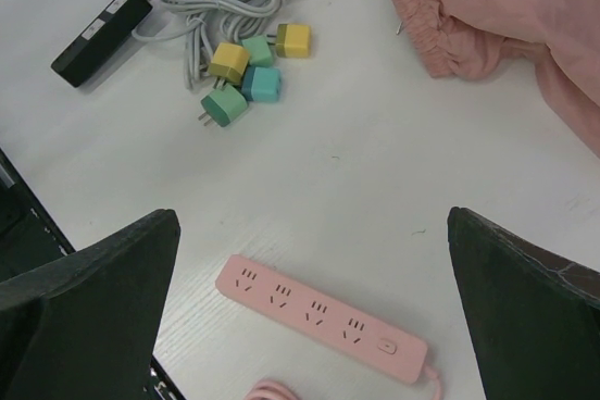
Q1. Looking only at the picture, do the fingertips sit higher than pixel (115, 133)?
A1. No.

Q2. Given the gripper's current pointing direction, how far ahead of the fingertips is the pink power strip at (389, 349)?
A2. Approx. 0.069 m.

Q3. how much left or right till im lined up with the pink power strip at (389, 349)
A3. Approximately 0.076 m right.

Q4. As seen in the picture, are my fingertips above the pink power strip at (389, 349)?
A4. Yes.

